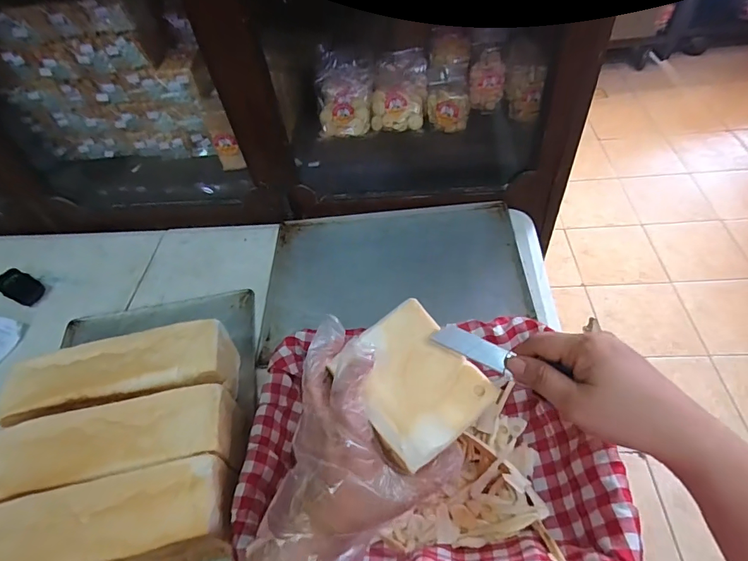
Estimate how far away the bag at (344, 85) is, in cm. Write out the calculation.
Opposite edges: (344, 47), (344, 137)
Actual size: about 18.8 cm
Apparent size = 137 - 47 = 90 px
Focal length: about 440 px
Distance = focal length * actual size / apparent size = 440 * 18.8 / 90 = 91.9 cm
